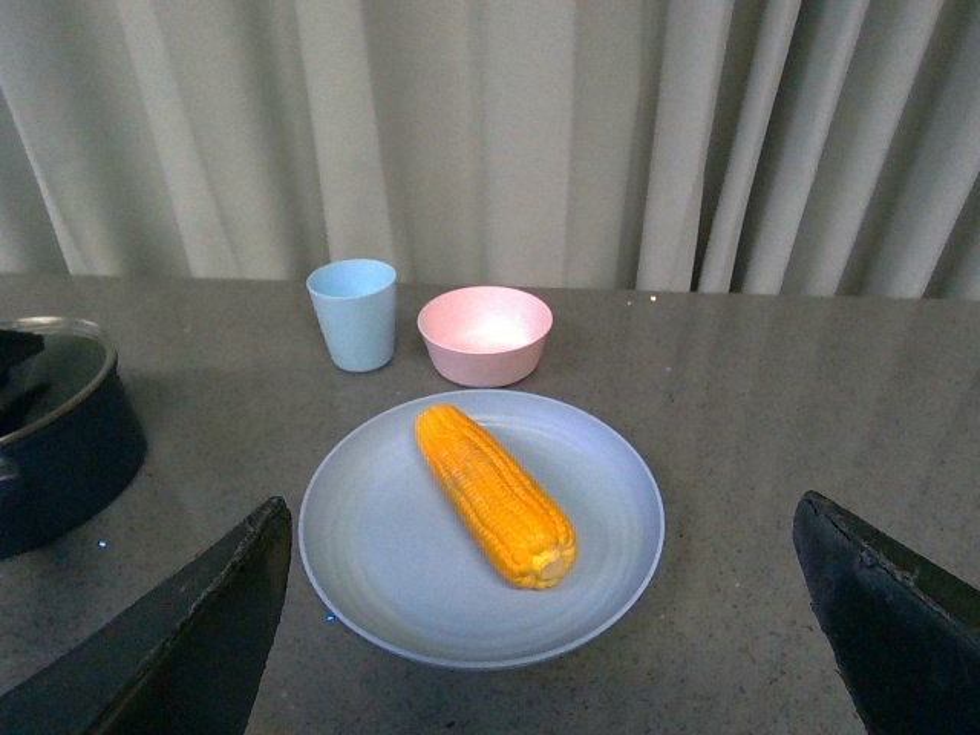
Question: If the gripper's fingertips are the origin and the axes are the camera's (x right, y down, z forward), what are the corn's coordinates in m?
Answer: (0.008, 0.063, 0.240)

